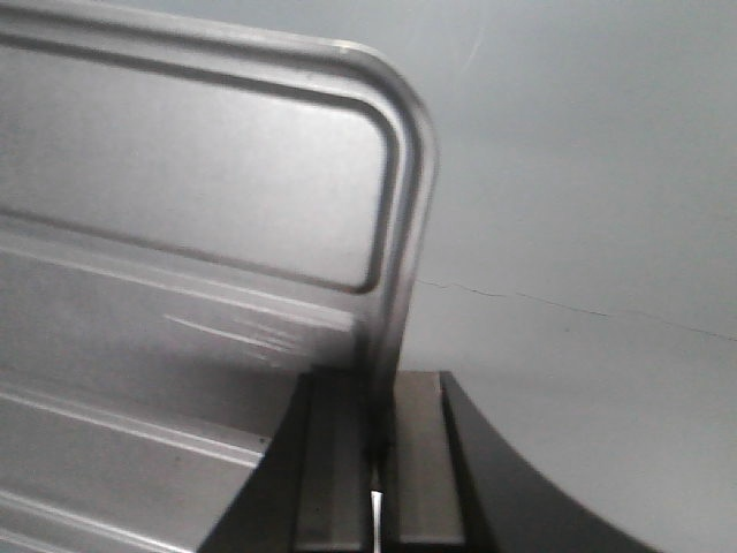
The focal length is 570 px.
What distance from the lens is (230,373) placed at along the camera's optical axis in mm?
121

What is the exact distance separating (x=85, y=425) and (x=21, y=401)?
0.67 inches

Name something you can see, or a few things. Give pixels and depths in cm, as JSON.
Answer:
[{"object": "tray", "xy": [196, 184], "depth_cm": 11.2}]

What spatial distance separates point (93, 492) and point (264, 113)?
10.4 cm

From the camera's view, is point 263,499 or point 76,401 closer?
point 263,499

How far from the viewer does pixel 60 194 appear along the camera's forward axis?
118mm

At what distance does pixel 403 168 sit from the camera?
0.337ft

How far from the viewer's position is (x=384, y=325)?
0.362 ft

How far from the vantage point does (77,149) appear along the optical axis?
0.11 metres

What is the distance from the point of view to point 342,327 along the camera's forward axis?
11.3 cm

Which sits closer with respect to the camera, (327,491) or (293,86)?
(327,491)

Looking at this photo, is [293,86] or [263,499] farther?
[293,86]

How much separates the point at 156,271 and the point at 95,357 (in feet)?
0.09

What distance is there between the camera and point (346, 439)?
0.293ft

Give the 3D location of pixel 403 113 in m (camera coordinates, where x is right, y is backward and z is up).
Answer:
(0.006, -0.100, 0.025)

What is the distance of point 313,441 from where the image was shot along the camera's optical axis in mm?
89

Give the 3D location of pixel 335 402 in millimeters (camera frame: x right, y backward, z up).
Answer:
(-6, -99, -25)

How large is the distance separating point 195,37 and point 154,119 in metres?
0.02
